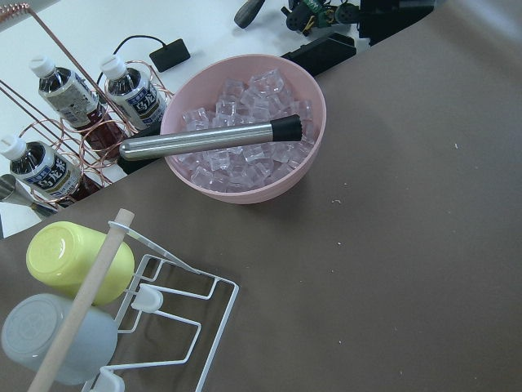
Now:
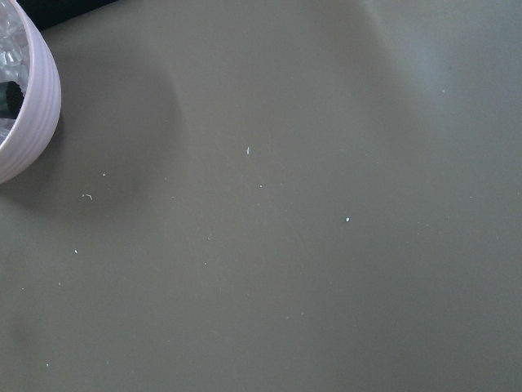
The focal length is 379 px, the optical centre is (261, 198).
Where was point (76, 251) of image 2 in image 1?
[339, 243]
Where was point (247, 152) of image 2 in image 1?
[456, 147]
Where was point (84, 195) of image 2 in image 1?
[333, 201]
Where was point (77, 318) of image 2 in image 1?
[356, 295]
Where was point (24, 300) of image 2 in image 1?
[304, 291]
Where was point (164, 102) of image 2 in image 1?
[377, 128]
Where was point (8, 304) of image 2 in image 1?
[290, 296]
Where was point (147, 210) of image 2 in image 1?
[389, 202]
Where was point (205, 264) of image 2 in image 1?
[453, 231]
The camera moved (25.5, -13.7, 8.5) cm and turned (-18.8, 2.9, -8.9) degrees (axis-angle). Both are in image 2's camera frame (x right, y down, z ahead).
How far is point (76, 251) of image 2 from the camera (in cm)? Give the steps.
In image 1: (339, 243)
Lens distortion: small
With the camera's turn undone = (339, 243) rotated by (18.8, -2.9, 8.9) degrees = (322, 128)
Disparity in x = 322 - 76 = 246 px
Pixels from centre = 322 - 261 = 61 px
Depth = (focal length × move right - pixels from centre × move ahead) / disparity = (379 × 25.5 - 61 × 8.5) / 246 = (9664.5 - 518.5) / 246 = 9146 / 246 = 37.2 cm
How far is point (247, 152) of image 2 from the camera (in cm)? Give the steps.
In image 1: (456, 147)
Lens distortion: small
With the camera's turn undone = (456, 147) rotated by (18.8, -2.9, 8.9) degrees = (464, 46)
Disparity in x = 464 - 247 = 217 px
Pixels from centre = 464 - 261 = 203 px
Depth = (focal length × move right - pixels from centre × move ahead) / disparity = (379 × 25.5 - 203 × 8.5) / 217 = (9664.5 - 1725.5) / 217 = 7939 / 217 = 36.6 cm
